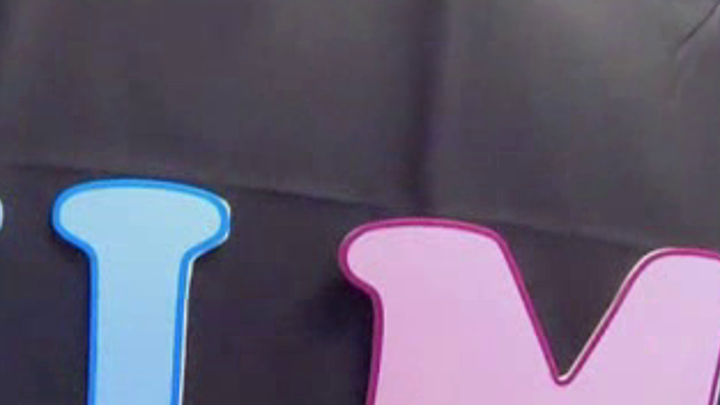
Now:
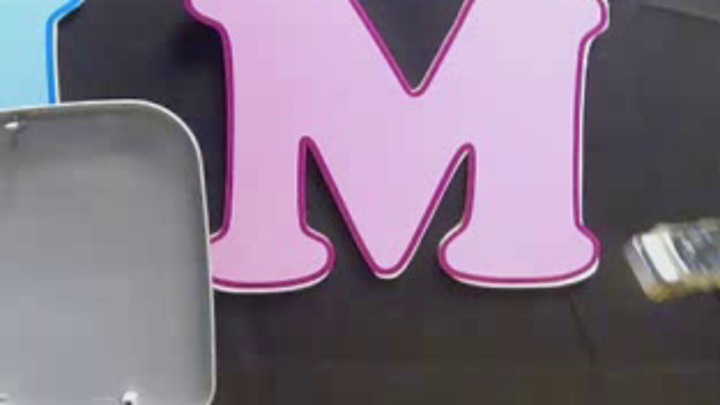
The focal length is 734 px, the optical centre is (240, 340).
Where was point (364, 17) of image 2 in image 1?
[523, 294]
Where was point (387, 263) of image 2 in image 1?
out of view
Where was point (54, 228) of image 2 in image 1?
out of view
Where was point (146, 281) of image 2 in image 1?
out of view
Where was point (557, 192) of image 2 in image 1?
out of view
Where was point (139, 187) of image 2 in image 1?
out of view
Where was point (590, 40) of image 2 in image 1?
out of view
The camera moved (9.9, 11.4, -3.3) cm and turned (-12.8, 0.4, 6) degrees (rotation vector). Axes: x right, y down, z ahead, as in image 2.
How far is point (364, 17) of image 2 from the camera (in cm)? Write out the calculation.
In image 1: (523, 294)
Lens distortion: too large to triangulate
Depth by eye ≈ 53.0 cm
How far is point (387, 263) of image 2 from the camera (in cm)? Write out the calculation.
In image 1: out of view, so can't triangulate
Depth by eye ≈ 60.8 cm
